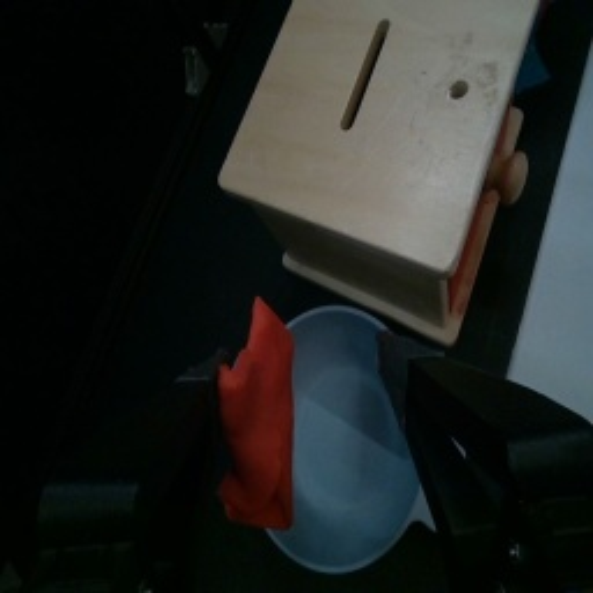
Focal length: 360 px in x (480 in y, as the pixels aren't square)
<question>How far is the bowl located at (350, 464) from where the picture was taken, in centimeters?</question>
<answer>28.2 centimeters</answer>
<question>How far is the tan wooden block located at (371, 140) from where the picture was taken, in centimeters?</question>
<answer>21.7 centimeters</answer>
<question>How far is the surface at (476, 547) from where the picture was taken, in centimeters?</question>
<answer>10.0 centimeters</answer>
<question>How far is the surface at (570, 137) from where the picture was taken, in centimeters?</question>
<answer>27.8 centimeters</answer>
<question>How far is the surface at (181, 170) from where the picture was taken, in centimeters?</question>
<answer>46.7 centimeters</answer>
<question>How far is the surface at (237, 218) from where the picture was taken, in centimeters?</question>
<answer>41.2 centimeters</answer>
